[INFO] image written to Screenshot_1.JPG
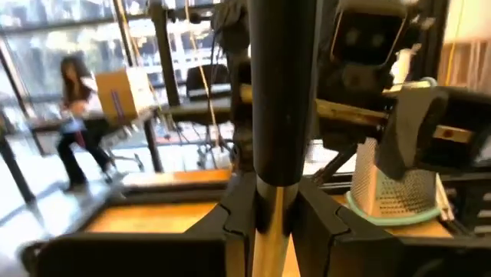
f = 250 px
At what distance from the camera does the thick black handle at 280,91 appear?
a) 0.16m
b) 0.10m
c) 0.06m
c
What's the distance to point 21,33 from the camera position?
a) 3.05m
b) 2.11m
a
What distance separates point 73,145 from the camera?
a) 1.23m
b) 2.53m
b
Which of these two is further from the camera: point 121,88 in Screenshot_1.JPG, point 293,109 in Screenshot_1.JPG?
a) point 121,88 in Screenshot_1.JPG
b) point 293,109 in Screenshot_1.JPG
a
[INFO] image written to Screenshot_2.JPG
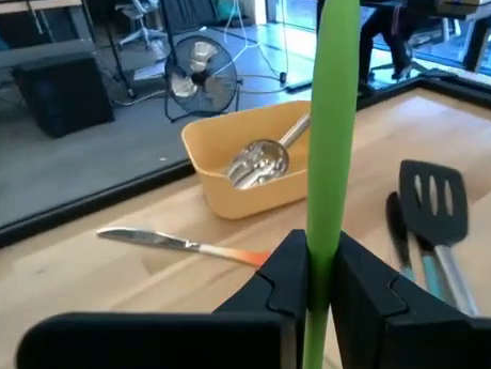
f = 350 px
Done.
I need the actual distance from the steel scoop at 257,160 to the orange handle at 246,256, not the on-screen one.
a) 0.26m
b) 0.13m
b
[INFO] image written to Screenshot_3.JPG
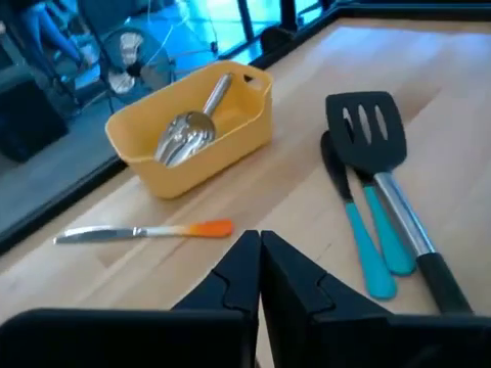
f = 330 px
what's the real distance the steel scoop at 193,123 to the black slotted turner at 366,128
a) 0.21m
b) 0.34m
a
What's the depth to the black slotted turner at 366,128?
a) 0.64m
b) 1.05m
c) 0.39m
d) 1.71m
c
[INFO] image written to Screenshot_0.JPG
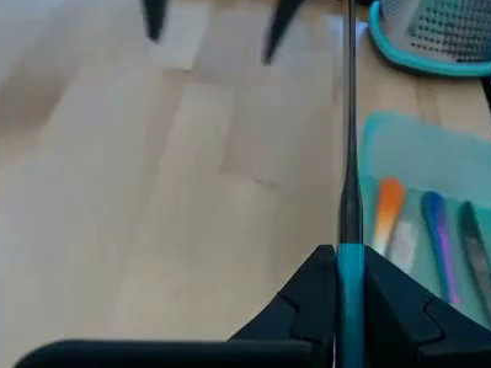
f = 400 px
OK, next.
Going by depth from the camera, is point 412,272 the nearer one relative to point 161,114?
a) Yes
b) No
a
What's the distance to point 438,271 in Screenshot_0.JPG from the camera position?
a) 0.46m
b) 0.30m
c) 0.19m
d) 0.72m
b
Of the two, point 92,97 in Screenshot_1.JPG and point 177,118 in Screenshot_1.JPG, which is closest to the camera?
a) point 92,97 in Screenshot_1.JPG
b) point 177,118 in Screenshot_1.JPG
b
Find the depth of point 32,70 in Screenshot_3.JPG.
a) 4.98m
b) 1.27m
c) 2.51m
c
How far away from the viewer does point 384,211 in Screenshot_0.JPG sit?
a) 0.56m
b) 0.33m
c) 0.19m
b
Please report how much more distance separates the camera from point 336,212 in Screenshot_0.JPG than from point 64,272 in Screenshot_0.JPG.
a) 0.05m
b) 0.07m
a
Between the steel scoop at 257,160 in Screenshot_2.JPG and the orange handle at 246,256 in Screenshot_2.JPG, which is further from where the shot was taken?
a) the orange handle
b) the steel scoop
b
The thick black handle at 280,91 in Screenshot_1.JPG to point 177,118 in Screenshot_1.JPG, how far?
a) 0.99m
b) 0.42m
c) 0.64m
a
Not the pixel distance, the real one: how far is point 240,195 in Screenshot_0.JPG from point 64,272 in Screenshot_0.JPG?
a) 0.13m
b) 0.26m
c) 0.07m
a
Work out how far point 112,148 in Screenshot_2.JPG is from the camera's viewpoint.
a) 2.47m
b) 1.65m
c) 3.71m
a
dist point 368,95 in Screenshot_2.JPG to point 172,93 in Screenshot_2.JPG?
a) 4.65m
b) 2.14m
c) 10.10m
b
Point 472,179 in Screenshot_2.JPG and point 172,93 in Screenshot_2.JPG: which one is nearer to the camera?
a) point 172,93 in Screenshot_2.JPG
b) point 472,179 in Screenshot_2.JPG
b
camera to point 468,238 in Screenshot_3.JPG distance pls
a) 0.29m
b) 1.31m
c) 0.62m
a
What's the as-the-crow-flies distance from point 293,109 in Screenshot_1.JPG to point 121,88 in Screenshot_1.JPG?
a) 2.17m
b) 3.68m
a
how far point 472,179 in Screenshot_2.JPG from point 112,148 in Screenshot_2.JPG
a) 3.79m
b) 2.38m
b
